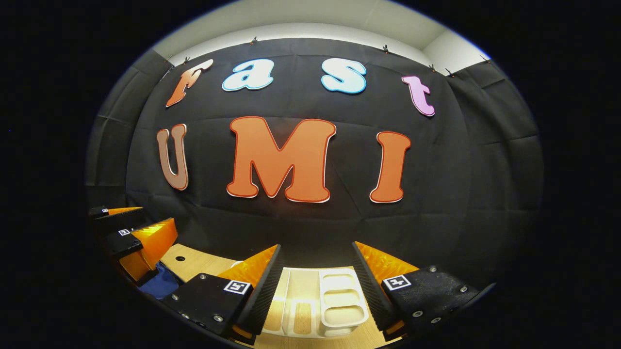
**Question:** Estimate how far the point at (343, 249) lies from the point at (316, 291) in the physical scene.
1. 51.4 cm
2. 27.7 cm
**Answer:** 2

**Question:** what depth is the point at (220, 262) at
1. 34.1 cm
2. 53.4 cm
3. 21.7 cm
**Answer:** 2

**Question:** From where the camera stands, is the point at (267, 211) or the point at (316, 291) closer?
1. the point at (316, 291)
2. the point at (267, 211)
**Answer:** 1

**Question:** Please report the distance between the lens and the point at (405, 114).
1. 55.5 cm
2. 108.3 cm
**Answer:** 1

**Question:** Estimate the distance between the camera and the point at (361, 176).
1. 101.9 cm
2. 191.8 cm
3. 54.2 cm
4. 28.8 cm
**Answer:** 3

